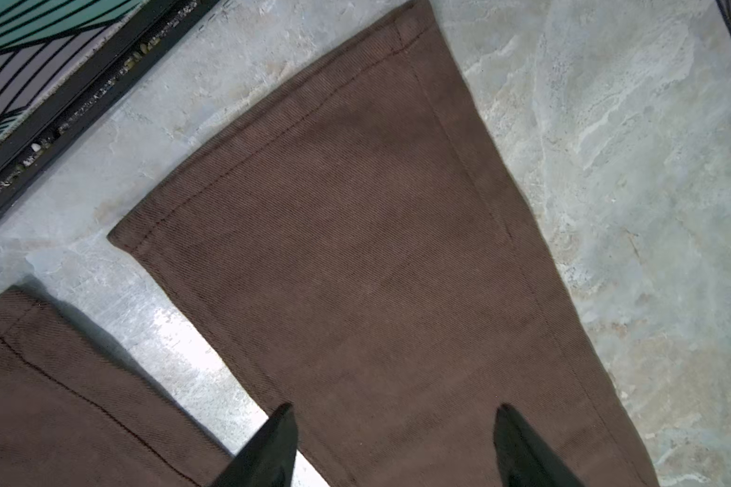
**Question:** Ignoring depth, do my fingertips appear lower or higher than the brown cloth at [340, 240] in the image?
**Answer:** lower

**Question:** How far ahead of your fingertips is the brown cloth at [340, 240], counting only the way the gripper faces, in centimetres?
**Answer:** 12.1

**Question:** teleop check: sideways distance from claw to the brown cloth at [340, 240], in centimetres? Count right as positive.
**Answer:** -3.3

